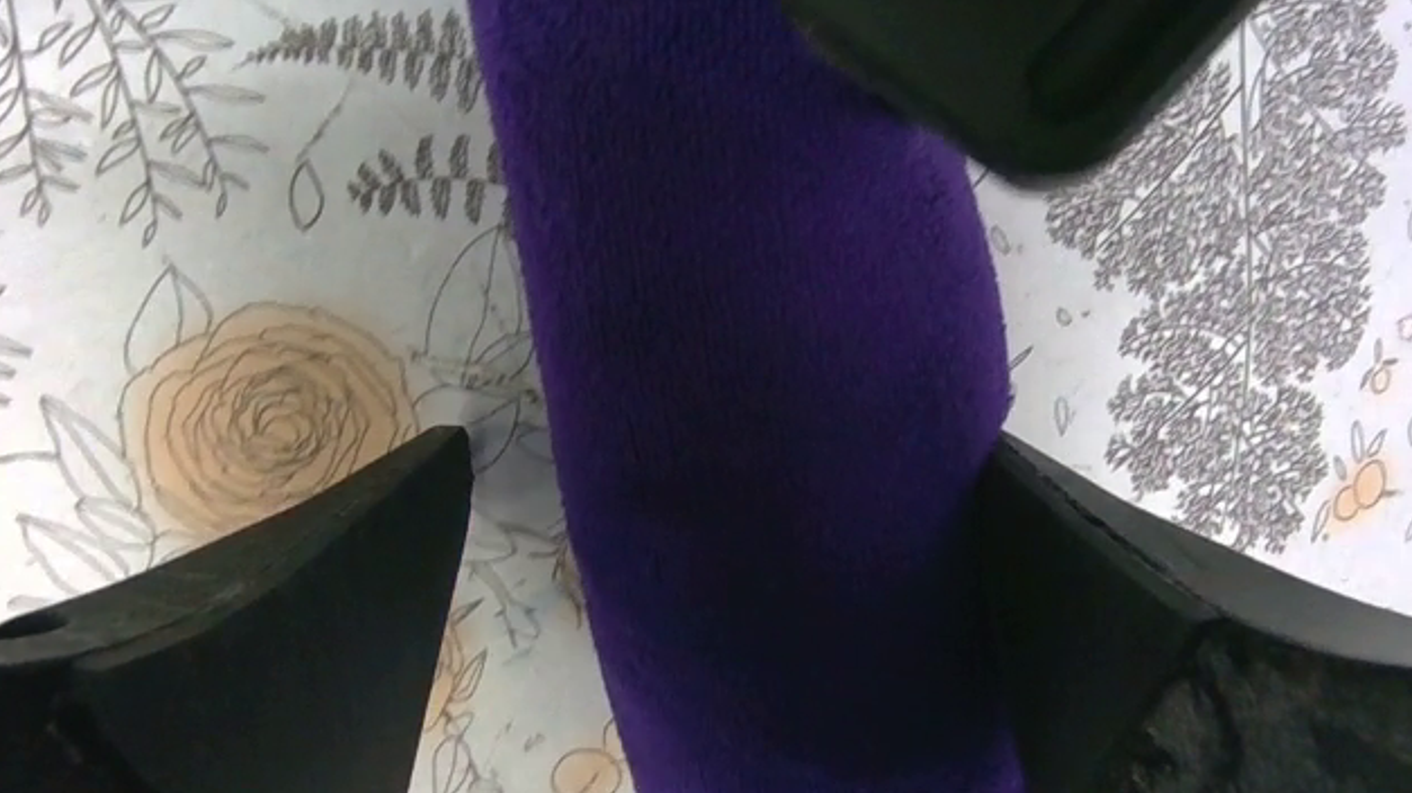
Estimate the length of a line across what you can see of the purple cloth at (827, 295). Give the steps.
Actual span ≈ 5.9 cm
Edges: (539, 351), (990, 264)
Span in pixels = √((990 - 539)² + (351 - 264)²) = 459 px
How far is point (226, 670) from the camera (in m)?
0.08
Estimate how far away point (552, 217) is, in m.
0.12
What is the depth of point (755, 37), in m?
0.11
